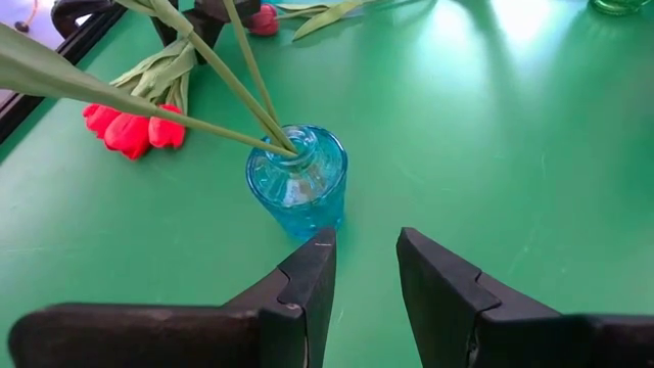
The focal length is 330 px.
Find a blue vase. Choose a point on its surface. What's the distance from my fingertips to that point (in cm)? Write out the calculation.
Where the fingertips would meet: at (360, 245), depth ≈ 11.0 cm
Blue vase: at (297, 188), depth ≈ 21.9 cm
Forward = object depth - fingertip depth = 21.9 - 11.0 = 10.9 cm
Right of the fingertips ≈ -3.1 cm
Down from the fingertips ≈ -1.8 cm
Straight-line distance = √(forward² + right² + down²) = √(10.9² + (-3.1)² + (-1.8)²) = 11.5 cm
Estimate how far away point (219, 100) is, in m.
0.387
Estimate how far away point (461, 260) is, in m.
0.079
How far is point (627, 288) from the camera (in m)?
0.242
